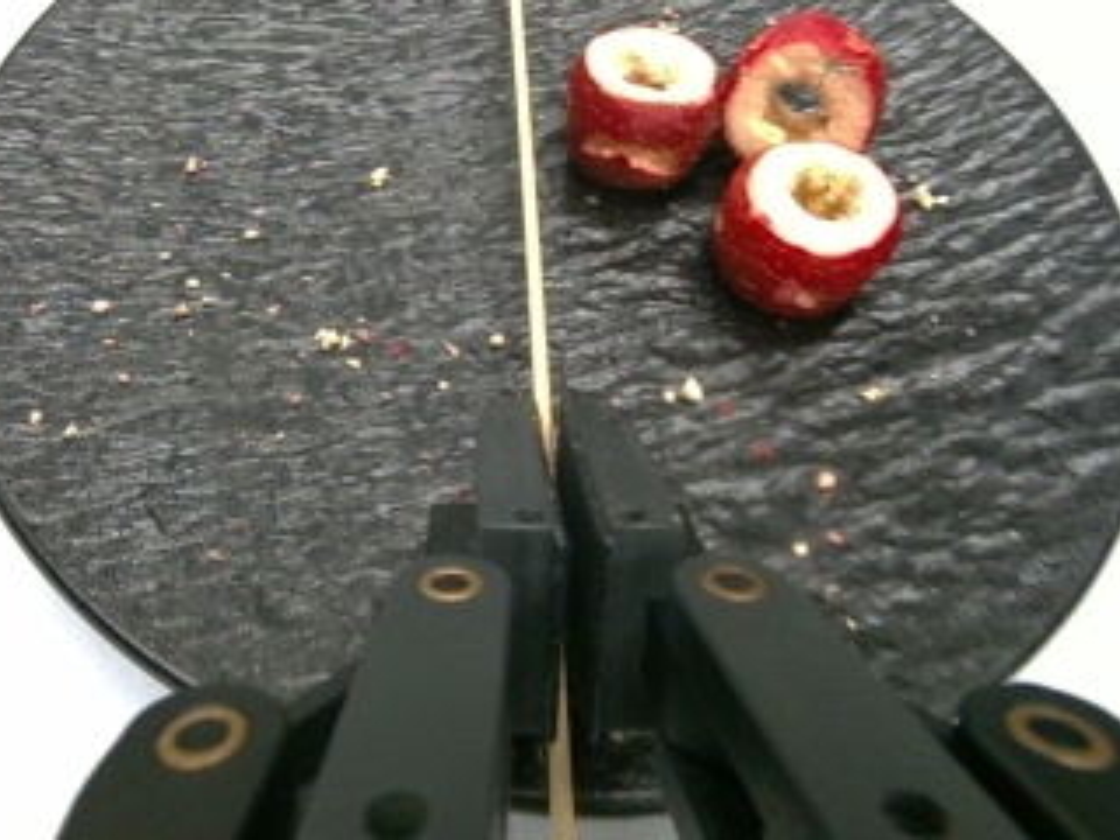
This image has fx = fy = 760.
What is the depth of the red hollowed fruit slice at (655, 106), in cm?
14.0
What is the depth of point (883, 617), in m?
0.108
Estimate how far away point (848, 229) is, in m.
0.129
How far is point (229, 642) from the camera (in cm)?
9.6
